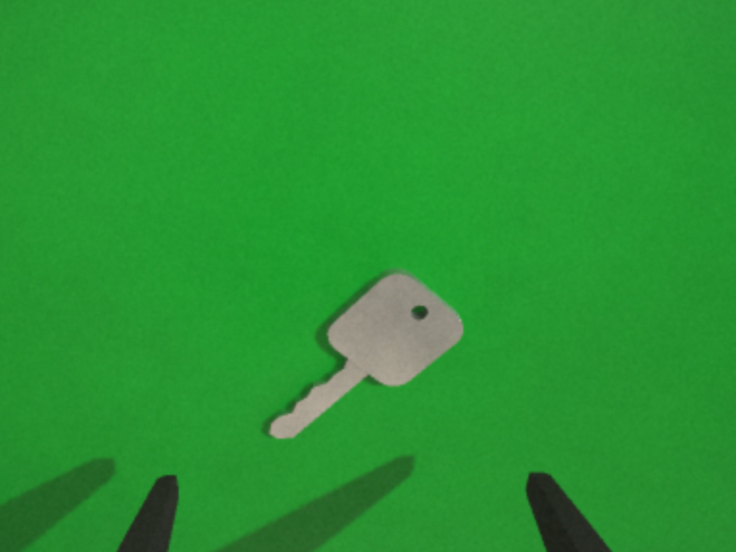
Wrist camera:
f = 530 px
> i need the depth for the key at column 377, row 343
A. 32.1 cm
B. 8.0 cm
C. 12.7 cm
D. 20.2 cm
C. 12.7 cm
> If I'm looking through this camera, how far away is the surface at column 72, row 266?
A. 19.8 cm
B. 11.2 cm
B. 11.2 cm
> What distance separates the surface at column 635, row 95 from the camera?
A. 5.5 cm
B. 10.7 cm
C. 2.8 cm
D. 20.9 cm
B. 10.7 cm
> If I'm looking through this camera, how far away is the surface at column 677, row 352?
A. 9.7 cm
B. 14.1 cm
B. 14.1 cm
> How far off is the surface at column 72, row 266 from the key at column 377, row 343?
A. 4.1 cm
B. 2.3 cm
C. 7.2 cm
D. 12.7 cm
C. 7.2 cm
